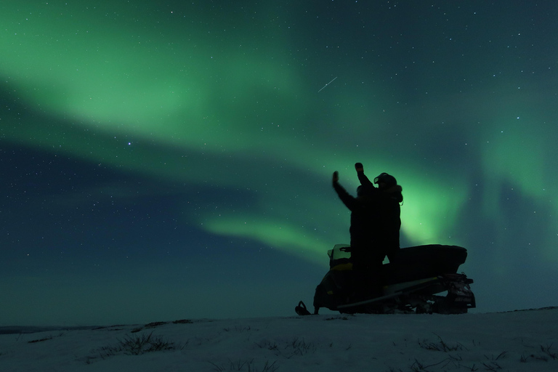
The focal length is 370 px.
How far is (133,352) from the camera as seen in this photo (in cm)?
389

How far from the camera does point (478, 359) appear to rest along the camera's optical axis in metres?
2.92

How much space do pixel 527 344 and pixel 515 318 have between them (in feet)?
5.79

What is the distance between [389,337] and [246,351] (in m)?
1.48

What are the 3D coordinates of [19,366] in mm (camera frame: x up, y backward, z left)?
(-1863, -3801, 2680)

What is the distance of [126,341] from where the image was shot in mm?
4395

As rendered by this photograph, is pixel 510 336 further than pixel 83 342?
No

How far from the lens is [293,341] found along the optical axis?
3.72 metres

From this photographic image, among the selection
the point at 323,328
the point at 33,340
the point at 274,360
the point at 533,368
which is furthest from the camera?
the point at 33,340

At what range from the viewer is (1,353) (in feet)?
15.6

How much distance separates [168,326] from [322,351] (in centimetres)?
332

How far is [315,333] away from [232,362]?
1.32m

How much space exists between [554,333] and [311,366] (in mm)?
2633

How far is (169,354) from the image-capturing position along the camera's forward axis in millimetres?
3545

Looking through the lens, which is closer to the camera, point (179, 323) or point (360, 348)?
point (360, 348)

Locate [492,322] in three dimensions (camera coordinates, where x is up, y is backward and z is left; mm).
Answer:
(-1690, -4547, -2632)

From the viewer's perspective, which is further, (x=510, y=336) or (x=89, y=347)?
(x=89, y=347)

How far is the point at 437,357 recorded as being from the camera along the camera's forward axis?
301 cm

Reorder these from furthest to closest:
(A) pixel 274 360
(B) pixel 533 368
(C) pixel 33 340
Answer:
(C) pixel 33 340, (A) pixel 274 360, (B) pixel 533 368

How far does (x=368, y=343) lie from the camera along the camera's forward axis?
3.63m

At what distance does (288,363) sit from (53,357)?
9.52 ft

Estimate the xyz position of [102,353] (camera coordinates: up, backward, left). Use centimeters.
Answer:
(-187, -411, 197)

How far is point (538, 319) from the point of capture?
4605 millimetres
